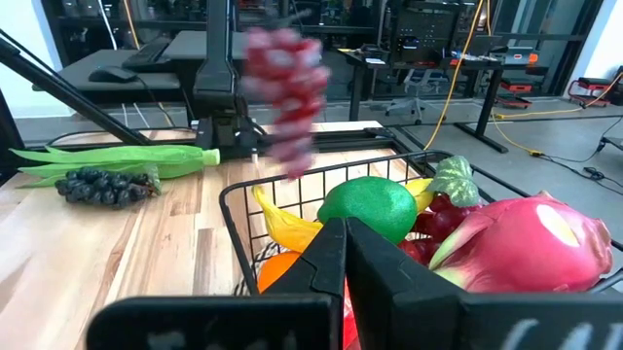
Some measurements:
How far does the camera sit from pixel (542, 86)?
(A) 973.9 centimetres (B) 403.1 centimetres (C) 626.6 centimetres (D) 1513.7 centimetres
B
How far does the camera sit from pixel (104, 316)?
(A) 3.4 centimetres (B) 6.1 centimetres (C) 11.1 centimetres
A
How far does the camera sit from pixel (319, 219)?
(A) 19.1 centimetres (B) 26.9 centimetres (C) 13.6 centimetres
B
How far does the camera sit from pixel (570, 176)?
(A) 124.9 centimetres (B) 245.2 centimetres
B
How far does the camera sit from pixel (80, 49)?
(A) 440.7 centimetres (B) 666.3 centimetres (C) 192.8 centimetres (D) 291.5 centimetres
D
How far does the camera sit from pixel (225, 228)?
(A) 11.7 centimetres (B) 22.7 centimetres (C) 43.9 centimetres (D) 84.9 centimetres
C
